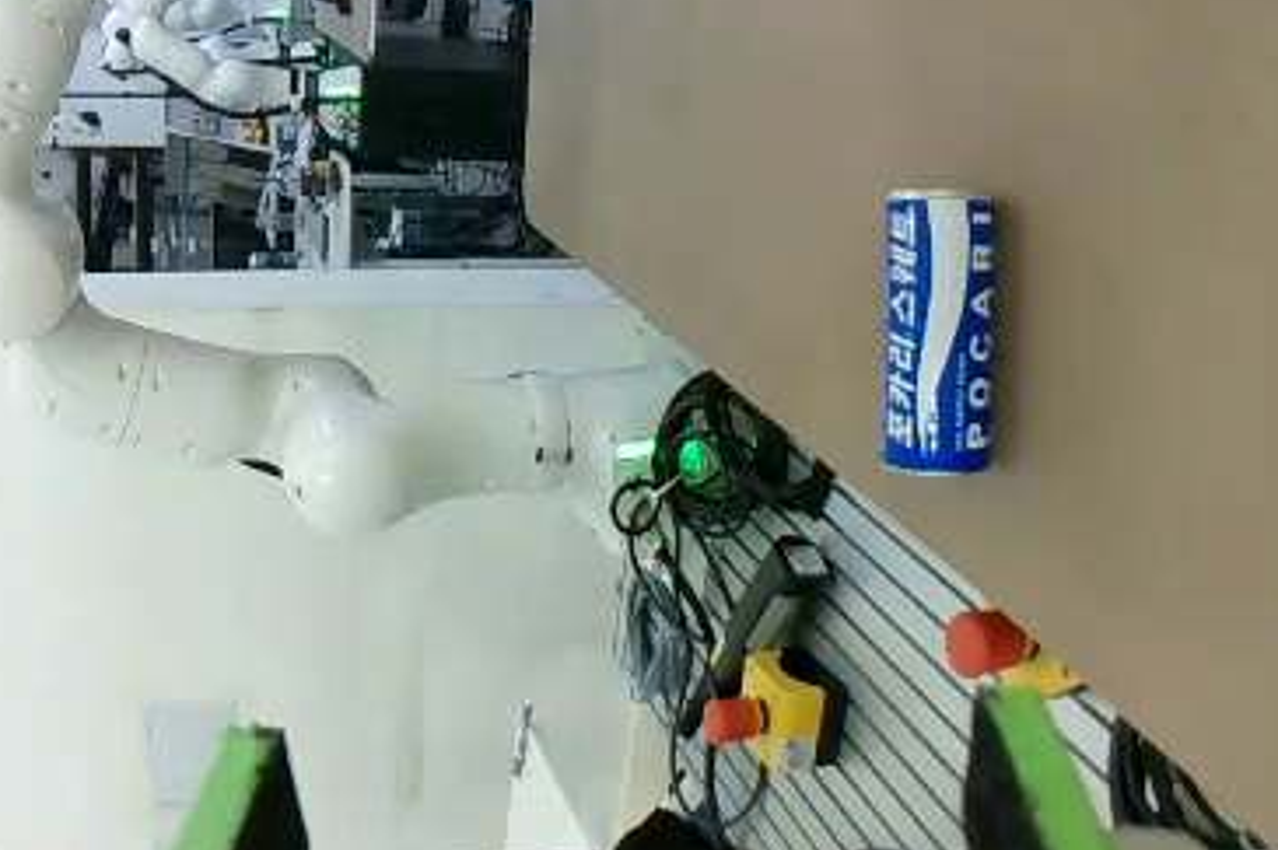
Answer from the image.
### Find the distance between the blue can and the camera.
56.4 cm

